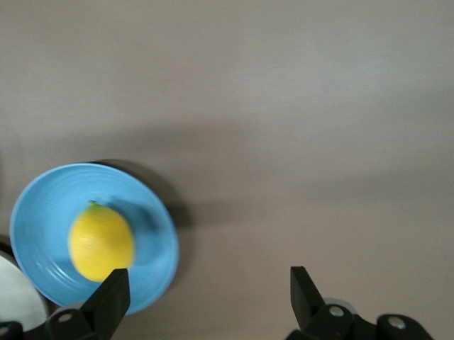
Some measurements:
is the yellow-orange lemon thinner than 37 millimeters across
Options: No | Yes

No

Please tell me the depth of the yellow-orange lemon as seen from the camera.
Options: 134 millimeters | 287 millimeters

287 millimeters

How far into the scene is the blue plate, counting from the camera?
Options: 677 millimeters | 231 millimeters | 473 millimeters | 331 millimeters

331 millimeters

